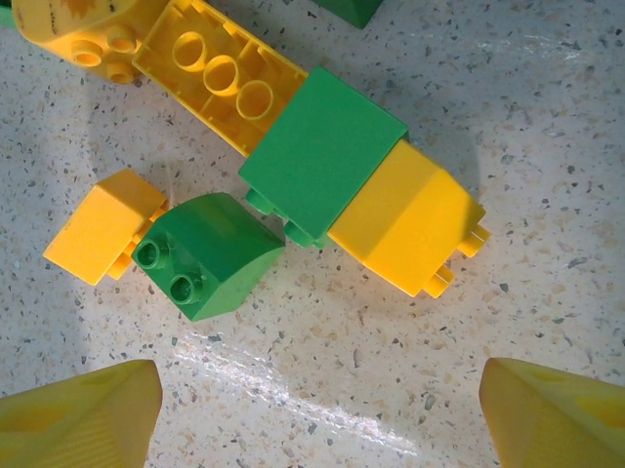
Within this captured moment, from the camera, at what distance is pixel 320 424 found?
13.2 centimetres

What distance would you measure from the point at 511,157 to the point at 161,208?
127mm

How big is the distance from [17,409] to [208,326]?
0.079 meters

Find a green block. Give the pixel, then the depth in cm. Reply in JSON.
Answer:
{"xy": [321, 161], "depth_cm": 10.2}

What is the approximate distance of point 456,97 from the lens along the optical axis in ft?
0.406

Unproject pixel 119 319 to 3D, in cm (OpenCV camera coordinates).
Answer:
(-8.1, 3.4, 15.8)

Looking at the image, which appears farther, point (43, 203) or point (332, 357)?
point (43, 203)

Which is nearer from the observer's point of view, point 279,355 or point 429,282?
point 429,282

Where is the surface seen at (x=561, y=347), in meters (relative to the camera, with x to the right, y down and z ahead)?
(0.073, 0.033, 0.112)

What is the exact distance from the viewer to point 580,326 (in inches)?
4.38

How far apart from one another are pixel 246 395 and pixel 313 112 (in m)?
0.102

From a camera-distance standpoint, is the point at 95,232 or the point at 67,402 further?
the point at 95,232

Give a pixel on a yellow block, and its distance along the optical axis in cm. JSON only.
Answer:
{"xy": [405, 224], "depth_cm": 9.8}

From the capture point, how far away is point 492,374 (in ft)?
0.290

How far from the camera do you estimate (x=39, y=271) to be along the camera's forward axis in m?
0.172

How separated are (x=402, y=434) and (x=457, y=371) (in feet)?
0.090

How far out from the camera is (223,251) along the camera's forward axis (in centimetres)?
11.9

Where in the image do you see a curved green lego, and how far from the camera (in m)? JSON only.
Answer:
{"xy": [205, 250], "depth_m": 0.117}

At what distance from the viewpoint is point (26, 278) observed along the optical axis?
17.4cm

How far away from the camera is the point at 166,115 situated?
0.510 ft
